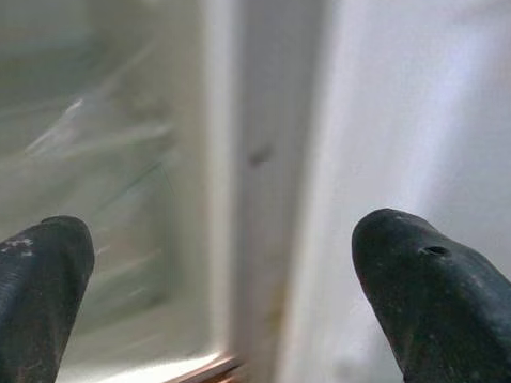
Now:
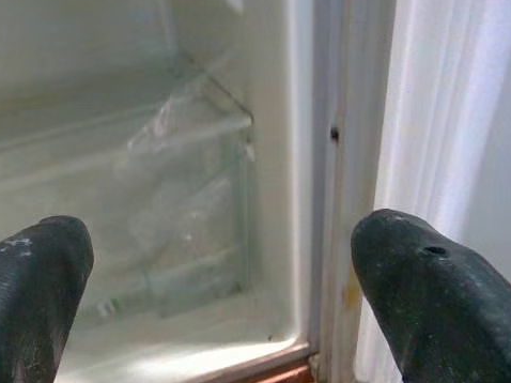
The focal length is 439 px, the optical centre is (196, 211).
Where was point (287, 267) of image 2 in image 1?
[207, 283]
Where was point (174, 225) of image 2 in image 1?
hidden
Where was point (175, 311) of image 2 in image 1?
[90, 328]
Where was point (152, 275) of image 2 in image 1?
hidden
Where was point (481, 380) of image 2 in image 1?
on the gripper
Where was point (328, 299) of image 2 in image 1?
[249, 318]
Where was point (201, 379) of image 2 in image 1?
out of view
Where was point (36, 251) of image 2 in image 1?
on the gripper
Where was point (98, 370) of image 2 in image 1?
out of view
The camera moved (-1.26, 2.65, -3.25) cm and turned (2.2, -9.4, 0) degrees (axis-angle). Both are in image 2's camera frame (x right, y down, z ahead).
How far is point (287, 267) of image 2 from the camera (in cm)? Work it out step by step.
In image 1: (207, 283)
Lens distortion: small
Without the rotation = (207, 283) rotated by (-2.2, 9.4, 0) degrees = (280, 302)
Shift in y = 302 − 267 = 35 px
Pixels from centre = 302 − 211 = 91 px
Depth = (focal length × move down − pixels from centre × move ahead) ÷ shift = (439 × 2.65 − 91 × (-3.25)) ÷ 35 = (1163.35 − (-295.75)) ÷ 35 = 1459.1 ÷ 35 = 41.7 cm
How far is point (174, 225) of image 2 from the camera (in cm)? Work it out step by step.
In image 1: hidden, so can't triangulate
Estimated depth ≈ 44.4 cm
